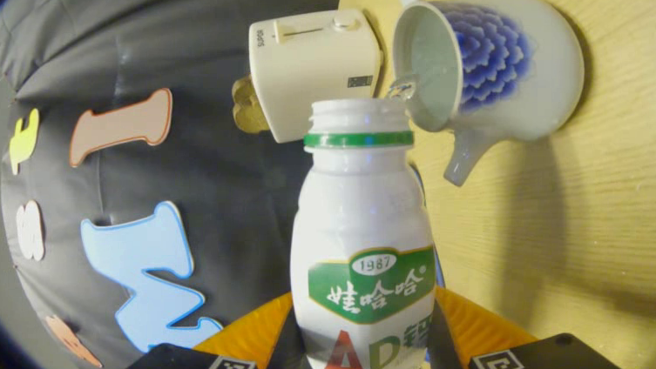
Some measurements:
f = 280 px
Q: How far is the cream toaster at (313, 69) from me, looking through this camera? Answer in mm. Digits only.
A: 319
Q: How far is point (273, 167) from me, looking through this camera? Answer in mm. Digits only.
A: 509
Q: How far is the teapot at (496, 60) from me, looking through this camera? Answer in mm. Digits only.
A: 88
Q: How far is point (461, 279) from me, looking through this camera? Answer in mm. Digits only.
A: 262
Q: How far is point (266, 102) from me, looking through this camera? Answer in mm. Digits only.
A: 351
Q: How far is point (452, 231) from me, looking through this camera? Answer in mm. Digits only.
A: 266
